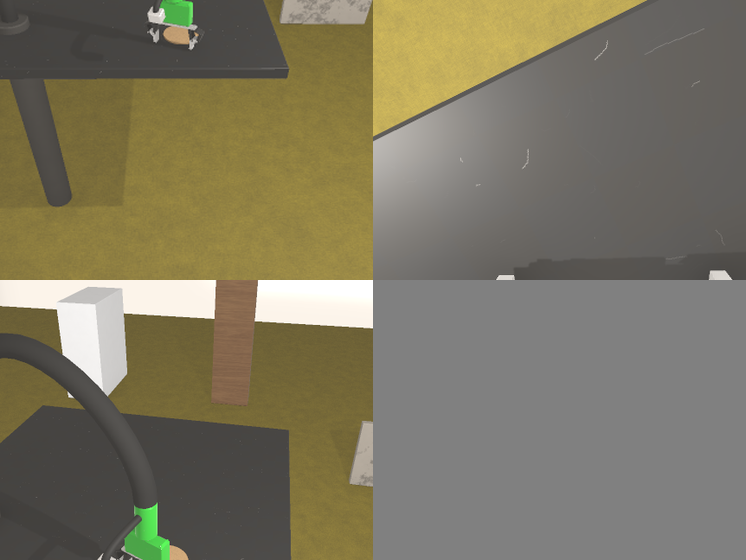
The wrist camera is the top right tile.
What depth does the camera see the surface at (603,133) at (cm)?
about 11.3 cm

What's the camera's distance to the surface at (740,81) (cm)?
about 10.0 cm

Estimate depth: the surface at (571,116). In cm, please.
about 11.4 cm

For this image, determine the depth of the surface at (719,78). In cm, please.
about 10.1 cm

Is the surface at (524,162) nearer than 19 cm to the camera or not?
yes

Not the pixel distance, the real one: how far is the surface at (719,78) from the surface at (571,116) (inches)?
about 2.2 in

